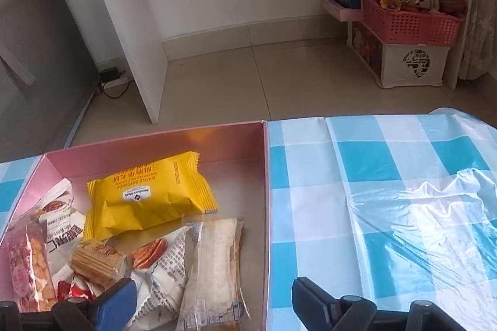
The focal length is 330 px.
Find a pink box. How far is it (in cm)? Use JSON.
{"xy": [232, 151], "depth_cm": 31.8}
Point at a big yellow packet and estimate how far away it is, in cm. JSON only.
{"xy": [149, 195], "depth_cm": 26.6}
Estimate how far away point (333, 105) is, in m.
0.863
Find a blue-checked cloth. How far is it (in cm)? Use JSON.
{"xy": [393, 211], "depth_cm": 25.8}
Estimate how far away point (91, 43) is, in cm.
105.0
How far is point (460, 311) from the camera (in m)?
0.190
